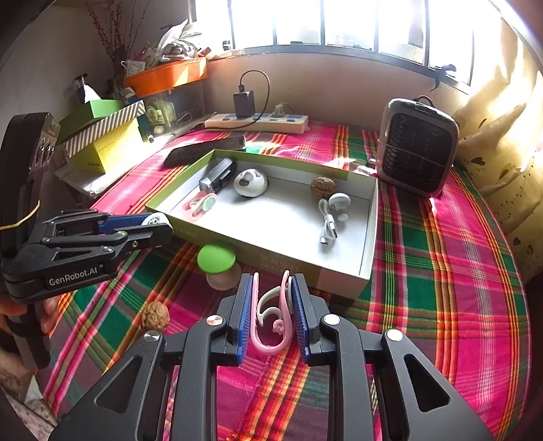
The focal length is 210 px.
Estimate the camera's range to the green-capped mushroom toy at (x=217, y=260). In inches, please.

~6.4 inches

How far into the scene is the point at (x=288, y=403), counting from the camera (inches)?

~4.2 inches

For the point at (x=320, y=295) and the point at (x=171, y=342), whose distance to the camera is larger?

the point at (x=320, y=295)

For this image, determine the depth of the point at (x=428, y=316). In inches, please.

~5.4 inches

